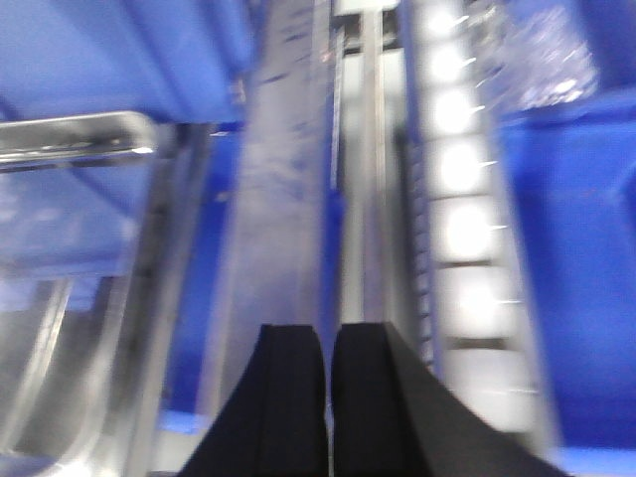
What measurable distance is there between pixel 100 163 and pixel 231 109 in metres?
0.085

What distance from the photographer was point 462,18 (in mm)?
305

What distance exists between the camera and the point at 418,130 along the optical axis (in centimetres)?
28.7

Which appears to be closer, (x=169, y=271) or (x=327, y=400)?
(x=327, y=400)

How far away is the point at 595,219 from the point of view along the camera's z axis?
0.810 meters

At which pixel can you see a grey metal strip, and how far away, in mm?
(279, 179), 228 mm

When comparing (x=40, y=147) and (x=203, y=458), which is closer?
(x=203, y=458)

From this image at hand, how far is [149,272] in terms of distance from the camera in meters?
0.248

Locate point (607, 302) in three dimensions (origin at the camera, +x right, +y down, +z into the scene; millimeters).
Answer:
(435, 121, 740)

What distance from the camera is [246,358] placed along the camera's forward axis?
0.194m

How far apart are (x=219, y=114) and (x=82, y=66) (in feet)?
0.240

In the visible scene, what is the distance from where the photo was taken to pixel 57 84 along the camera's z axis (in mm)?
263

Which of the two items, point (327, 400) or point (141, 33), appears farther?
point (141, 33)

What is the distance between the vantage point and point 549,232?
33.02 inches

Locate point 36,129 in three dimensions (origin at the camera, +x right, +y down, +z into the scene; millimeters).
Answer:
(-160, -53, 280)

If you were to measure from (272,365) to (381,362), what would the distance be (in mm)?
21

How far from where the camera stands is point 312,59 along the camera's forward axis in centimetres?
26.6

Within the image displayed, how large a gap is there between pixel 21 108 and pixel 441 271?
9.77 inches
